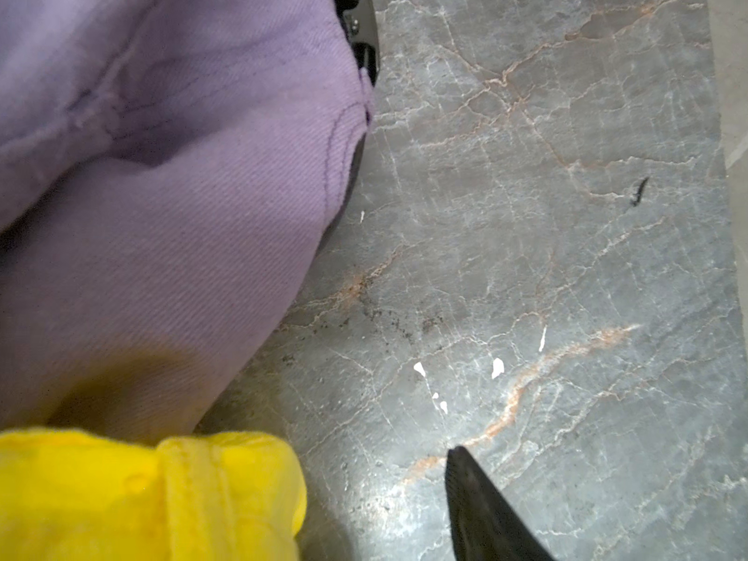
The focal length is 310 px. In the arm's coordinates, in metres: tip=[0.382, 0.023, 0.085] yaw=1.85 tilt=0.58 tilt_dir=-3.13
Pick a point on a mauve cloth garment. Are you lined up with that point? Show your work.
Mauve cloth garment: pixel (235, 84)
Going straight down, the gripper lands at: (352, 396)
Gap right in the picture ~ -0.052 m
Gap up in the picture ~ 0.124 m
Picture right, in the arm's axes = (cos(yaw), sin(yaw)) = (cos(1.85), sin(1.85)) = (-0.276, 0.961)
Picture up, in the arm's axes = (-sin(yaw), cos(yaw)) = (-0.961, -0.276)
Move = gap right * picture right + gap up * picture up = -0.052 * (-0.276, 0.961) + 0.124 * (-0.961, -0.276) = (-0.105, -0.084) m
Target = tip + move = (0.382, 0.023) + (-0.105, -0.084) = (0.277, -0.061) m
Length of the move = sqrt((-0.105)**2 + (-0.084)**2) = 0.134 m
Lined up (within 0.02 m)? 0.134 >= 0.02, so no
